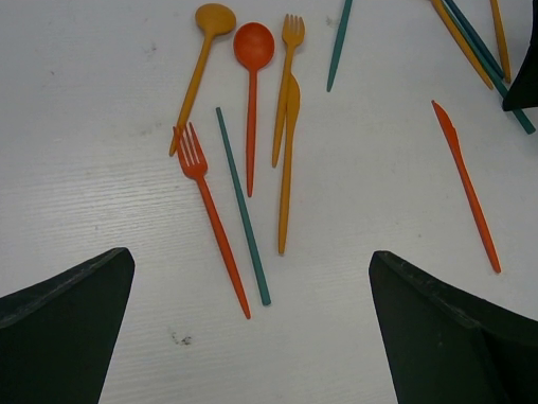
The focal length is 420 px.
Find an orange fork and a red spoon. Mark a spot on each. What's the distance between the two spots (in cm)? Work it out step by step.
Orange fork: pixel (293, 30), depth ≈ 41.9 cm
Red spoon: pixel (254, 45), depth ≈ 39.9 cm
Offset across the image ≈ 4.6 cm
Depth offset = 41.9 − 39.9 = 2.0 cm
Straight-line distance = √(offset across the image² + depth offset²) = √(4.6² + 2.0²) = 5.0 cm
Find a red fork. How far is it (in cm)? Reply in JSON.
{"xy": [193, 153], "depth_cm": 37.1}
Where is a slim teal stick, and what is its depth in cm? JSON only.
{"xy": [240, 206], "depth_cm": 36.6}
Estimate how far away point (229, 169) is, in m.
0.376
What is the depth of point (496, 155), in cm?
43.1
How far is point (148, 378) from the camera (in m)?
0.317
